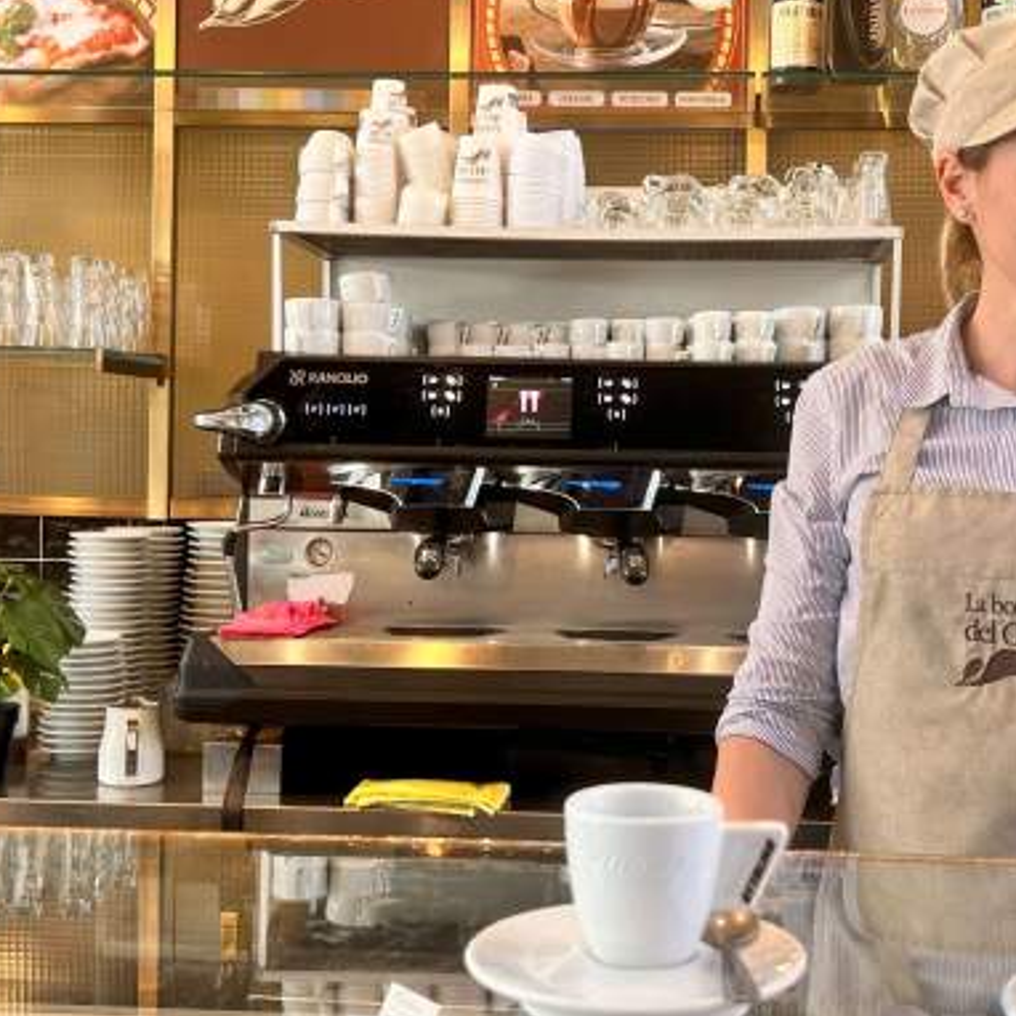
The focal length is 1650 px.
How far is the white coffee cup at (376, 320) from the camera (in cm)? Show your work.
Edge pixels: (341, 315), (411, 322)
Real size ~ 14.0 cm
Apparent size = sqrt((411 - 341)**2 + (322 - 315)**2) = 70 px
Depth = focal length * real size / apparent size = 1650 * 14.0 / 70 = 330.0 cm
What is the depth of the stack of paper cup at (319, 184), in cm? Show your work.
Edge pixels: (323, 130), (322, 227)
Real size ~ 19.8 cm
Apparent size = sqrt((323 - 322)**2 + (227 - 130)**2) = 97 px
Depth = focal length * real size / apparent size = 1650 * 19.8 / 97 = 336.8 cm
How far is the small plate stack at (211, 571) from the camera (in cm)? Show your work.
Edge pixels: (211, 520), (211, 632)
Real size ~ 25.0 cm
Apparent size = 632 - 520 = 112 px
Depth = focal length * real size / apparent size = 1650 * 25.0 / 112 = 368.3 cm
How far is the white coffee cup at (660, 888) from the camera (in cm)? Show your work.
Edge pixels: (563, 842), (787, 842)
Real size ~ 13.4 cm
Apparent size = 787 - 563 = 224 px
Depth = focal length * real size / apparent size = 1650 * 13.4 / 224 = 98.7 cm
